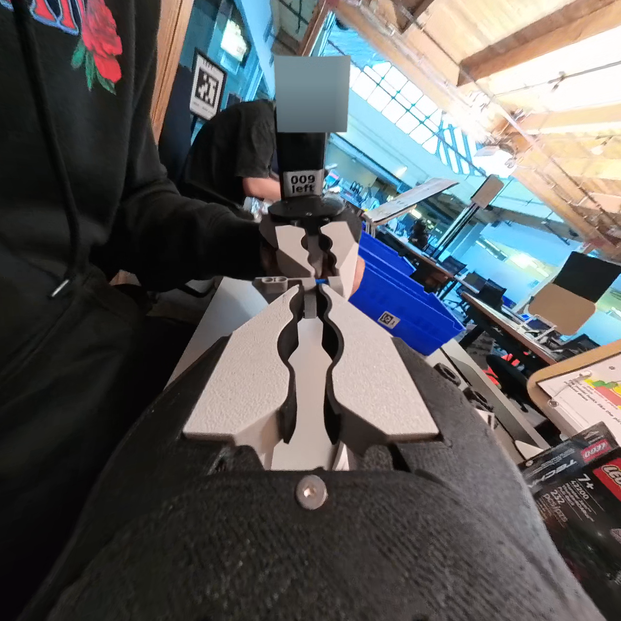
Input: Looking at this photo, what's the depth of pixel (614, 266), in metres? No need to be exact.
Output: Its depth is about 1.44 m.
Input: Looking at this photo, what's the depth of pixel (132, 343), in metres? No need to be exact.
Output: Its depth is about 0.27 m.
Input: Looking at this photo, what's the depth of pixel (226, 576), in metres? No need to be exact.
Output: Its depth is about 0.04 m.
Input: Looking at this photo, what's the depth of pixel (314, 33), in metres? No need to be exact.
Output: Its depth is about 4.03 m.
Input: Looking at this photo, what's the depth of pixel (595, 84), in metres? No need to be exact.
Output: Its depth is about 3.21 m.
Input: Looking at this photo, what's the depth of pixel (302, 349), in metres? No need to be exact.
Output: Its depth is about 0.36 m.
